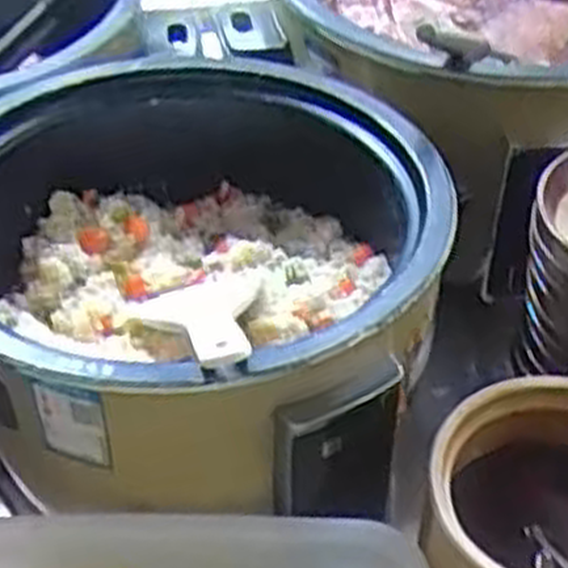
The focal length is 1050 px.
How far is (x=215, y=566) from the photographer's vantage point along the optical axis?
64.6cm

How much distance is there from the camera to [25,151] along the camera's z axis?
0.75 metres

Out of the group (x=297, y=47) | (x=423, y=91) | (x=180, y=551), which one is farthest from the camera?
(x=297, y=47)

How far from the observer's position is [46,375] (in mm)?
567

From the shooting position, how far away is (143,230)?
0.79 m

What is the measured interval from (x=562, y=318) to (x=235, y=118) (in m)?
0.28

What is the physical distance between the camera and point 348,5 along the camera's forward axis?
985 mm

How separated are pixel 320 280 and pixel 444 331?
0.23 m

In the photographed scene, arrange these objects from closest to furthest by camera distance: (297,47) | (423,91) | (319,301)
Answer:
(319,301), (423,91), (297,47)

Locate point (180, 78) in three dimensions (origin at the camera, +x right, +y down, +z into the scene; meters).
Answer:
(-0.073, -0.148, 0.791)

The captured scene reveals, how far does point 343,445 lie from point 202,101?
0.987ft

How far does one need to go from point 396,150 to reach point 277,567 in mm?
296

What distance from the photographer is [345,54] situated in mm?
820

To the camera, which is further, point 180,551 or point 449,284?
point 449,284

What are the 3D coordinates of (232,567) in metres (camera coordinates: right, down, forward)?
(-0.032, 0.176, 0.646)

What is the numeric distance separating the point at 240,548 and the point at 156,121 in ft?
1.07

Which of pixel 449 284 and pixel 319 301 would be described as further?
pixel 449 284

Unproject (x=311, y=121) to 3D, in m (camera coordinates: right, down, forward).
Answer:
(0.022, -0.119, 0.793)

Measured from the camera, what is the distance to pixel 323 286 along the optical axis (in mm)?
750

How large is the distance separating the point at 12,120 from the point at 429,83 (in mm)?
303

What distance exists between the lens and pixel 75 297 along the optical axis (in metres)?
0.74

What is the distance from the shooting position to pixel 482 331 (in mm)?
932
